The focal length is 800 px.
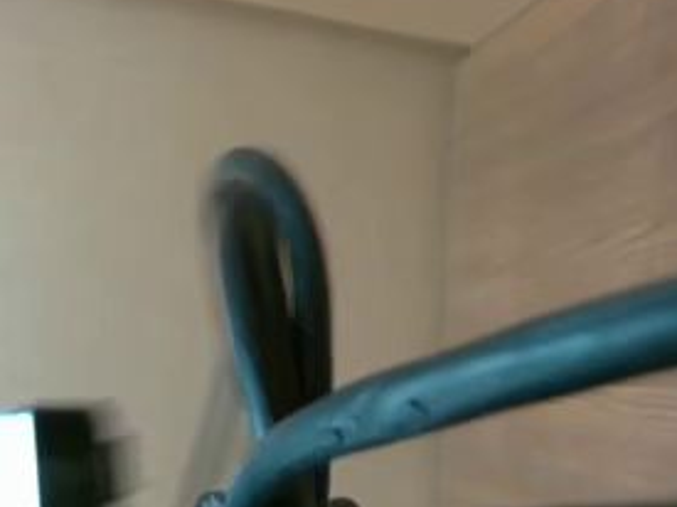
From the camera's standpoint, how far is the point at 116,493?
0.267 m

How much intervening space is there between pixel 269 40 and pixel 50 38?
25.3cm

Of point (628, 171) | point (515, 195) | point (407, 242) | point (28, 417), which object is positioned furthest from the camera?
point (407, 242)

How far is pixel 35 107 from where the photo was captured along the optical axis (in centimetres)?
87.4

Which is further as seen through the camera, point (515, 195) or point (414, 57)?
point (414, 57)

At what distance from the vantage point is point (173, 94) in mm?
919

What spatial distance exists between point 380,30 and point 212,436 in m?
0.504

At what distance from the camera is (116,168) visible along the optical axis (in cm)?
89.2

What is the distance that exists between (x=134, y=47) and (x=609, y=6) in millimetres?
519

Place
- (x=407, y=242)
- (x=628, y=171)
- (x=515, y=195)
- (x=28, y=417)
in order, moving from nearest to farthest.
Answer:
(x=28, y=417) → (x=628, y=171) → (x=515, y=195) → (x=407, y=242)

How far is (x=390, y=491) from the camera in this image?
93.8 cm

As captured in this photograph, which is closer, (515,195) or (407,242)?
(515,195)

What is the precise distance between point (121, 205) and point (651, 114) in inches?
21.82

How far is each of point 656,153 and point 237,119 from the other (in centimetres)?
49.1

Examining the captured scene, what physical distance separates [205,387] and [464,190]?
14.72 inches

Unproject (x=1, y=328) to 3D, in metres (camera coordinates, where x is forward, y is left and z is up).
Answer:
(0.836, 0.359, -0.080)

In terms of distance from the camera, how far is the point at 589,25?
2.353 ft

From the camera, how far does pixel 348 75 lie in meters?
0.980

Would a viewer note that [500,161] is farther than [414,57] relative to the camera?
No

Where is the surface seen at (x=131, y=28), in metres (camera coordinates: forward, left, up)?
(0.914, 0.241, 0.261)

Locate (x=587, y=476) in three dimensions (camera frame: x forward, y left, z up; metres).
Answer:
(0.661, -0.202, -0.182)

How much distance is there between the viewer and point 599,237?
26.60 inches

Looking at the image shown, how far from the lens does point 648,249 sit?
610 mm
